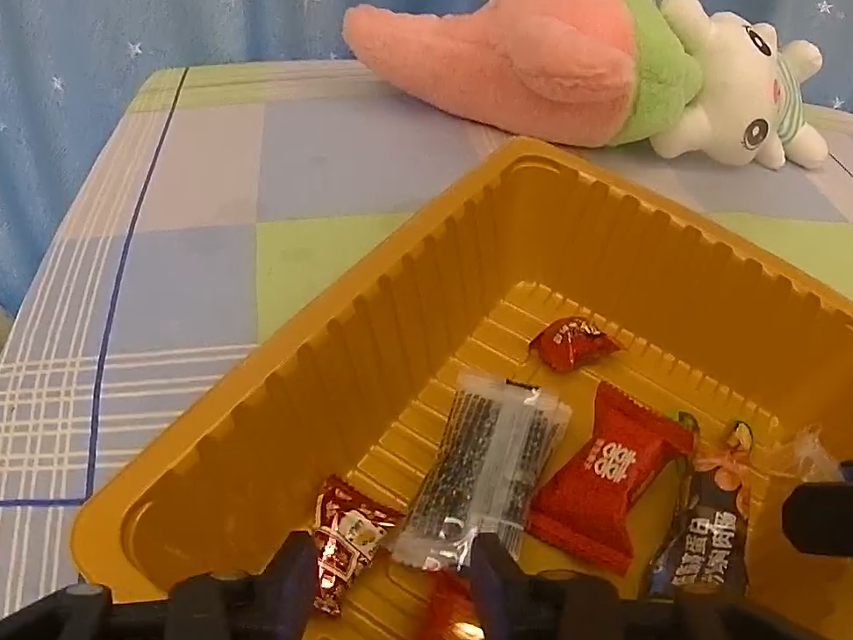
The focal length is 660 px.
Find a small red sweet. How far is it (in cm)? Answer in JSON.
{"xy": [572, 341], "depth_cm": 28.4}
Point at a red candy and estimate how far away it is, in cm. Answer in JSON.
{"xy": [612, 486], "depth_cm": 22.5}
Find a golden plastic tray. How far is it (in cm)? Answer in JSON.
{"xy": [598, 219], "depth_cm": 29.2}
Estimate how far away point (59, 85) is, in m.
0.558
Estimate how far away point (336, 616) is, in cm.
21.6
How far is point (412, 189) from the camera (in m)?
0.389
